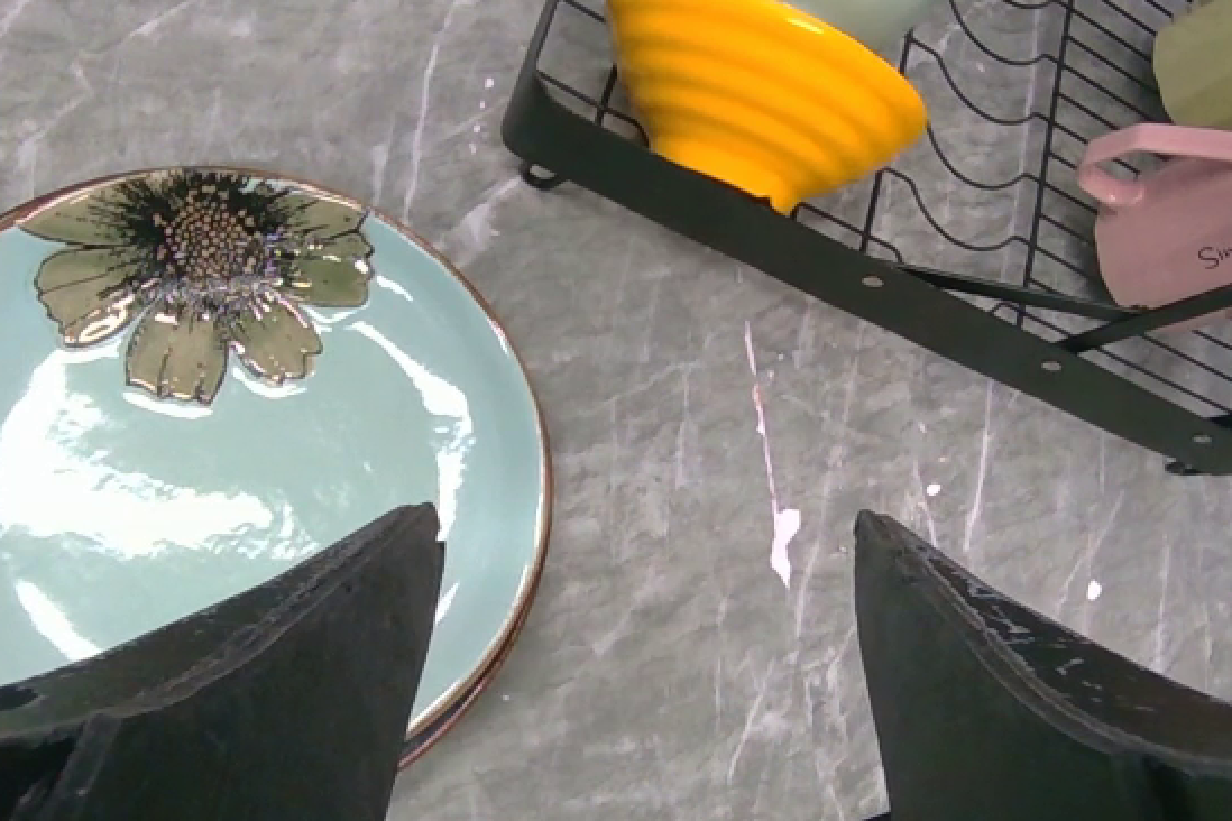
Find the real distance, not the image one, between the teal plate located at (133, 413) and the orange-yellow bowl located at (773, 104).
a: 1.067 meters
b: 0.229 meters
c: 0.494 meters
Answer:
b
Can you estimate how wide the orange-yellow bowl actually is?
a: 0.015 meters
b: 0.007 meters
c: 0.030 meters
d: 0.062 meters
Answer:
d
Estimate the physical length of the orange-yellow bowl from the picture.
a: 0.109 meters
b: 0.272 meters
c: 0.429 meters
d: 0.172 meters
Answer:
a
